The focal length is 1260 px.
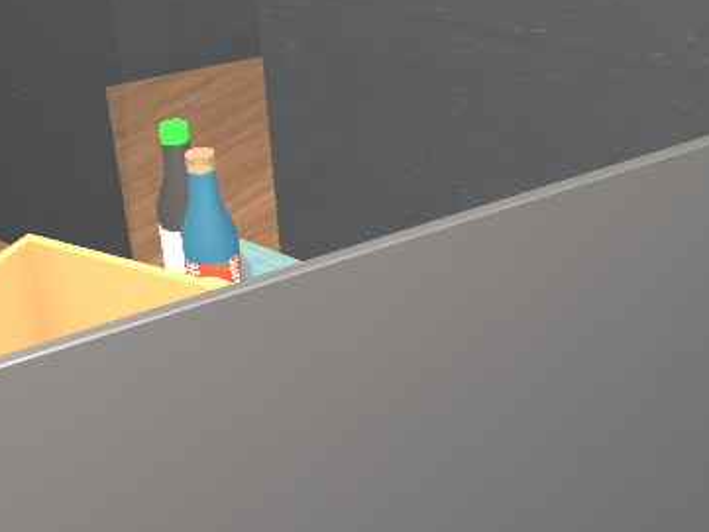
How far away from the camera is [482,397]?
2.069ft

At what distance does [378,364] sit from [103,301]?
72.2 centimetres

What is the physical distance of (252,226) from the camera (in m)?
2.876

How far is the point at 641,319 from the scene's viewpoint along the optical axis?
66.3 centimetres

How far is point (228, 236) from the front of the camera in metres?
1.316

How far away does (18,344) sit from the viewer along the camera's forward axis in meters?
1.289

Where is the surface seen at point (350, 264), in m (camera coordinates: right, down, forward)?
(-0.002, -0.001, 0.553)

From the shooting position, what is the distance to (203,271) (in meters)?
1.325

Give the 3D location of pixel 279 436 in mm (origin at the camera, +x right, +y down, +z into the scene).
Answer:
(-34, 78, 577)

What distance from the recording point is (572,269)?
0.622 metres

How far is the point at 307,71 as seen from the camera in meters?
1.512

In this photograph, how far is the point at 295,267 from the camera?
0.544 meters

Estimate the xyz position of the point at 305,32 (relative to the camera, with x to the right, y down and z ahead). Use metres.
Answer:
(-0.058, -0.276, 1.486)
